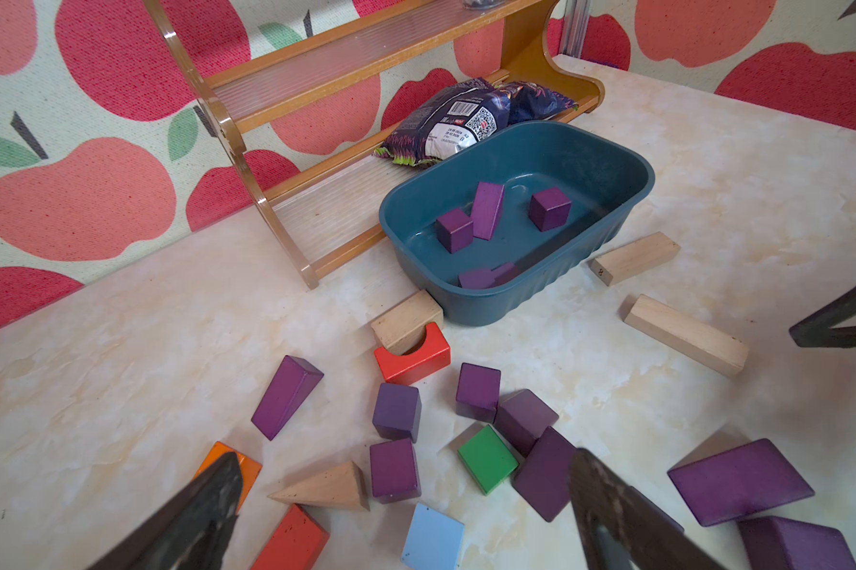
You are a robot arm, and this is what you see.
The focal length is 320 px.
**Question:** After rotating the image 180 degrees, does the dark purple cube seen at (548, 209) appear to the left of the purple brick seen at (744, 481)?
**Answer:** no

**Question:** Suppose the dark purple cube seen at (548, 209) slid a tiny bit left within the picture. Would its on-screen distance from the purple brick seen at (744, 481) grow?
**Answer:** yes

